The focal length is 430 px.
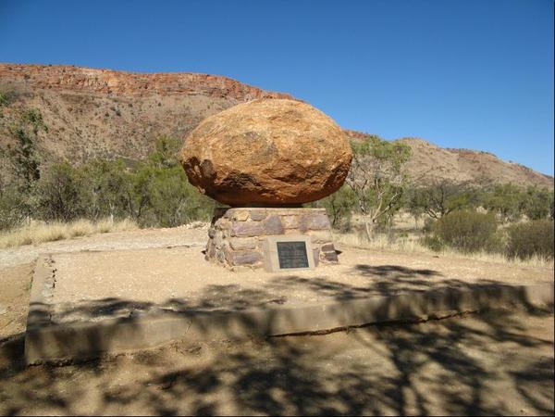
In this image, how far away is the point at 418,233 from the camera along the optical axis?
2023cm

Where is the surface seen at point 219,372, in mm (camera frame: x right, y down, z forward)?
(-428, 1209, 3174)

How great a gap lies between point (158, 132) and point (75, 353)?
54.2 m

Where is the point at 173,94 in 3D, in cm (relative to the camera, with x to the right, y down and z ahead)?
(-1635, -1795, 6731)

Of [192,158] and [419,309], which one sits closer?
[419,309]

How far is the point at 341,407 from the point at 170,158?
22.1 meters

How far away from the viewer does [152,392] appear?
9.48 feet

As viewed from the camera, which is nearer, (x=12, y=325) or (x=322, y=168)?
(x=12, y=325)

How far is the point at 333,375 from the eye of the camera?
3107 mm

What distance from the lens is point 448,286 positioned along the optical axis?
16.0 feet

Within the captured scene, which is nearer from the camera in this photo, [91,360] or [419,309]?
[91,360]

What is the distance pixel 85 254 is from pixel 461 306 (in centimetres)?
657

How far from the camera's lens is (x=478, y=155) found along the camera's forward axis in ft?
223

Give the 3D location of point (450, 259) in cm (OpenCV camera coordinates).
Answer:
(306, 91, 760)

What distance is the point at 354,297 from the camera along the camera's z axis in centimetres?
422

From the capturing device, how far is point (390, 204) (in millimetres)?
15734

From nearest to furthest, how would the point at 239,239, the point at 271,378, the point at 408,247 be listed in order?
the point at 271,378 < the point at 239,239 < the point at 408,247

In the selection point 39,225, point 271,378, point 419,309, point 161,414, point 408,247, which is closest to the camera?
point 161,414

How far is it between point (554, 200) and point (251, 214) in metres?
21.6

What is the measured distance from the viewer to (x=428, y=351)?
11.6 feet

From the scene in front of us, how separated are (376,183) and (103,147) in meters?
40.0

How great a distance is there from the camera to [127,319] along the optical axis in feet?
11.6

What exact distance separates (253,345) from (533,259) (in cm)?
686
